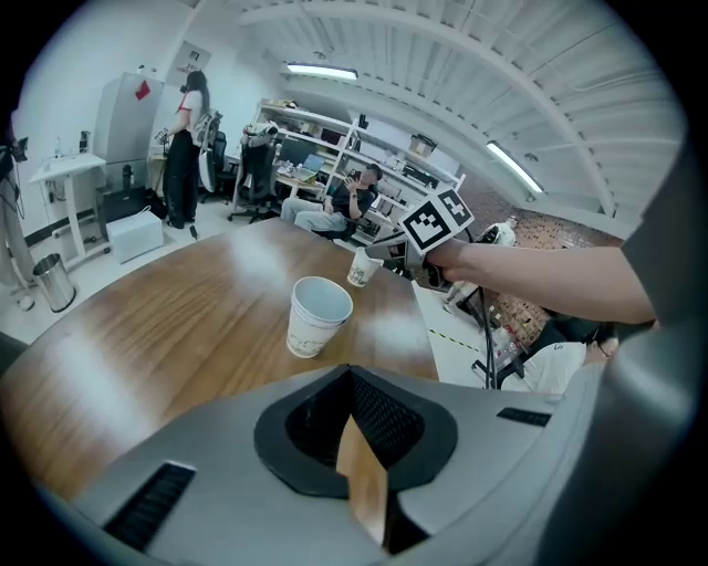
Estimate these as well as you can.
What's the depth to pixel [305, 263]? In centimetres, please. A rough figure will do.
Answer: The camera is separated from pixel [305, 263] by 43 cm.
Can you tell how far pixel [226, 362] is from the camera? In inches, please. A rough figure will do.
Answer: The depth of pixel [226, 362] is 7 in.
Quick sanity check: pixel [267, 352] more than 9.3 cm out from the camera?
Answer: Yes
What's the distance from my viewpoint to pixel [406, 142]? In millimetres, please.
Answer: Along the camera's viewing axis, pixel [406, 142] is 3940 mm out.
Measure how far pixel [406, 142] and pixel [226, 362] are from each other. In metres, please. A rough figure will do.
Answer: Pixel [406, 142] and pixel [226, 362] are 5.86 m apart.
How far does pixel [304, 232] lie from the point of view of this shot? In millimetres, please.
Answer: In camera coordinates, pixel [304, 232] has a depth of 604 mm.
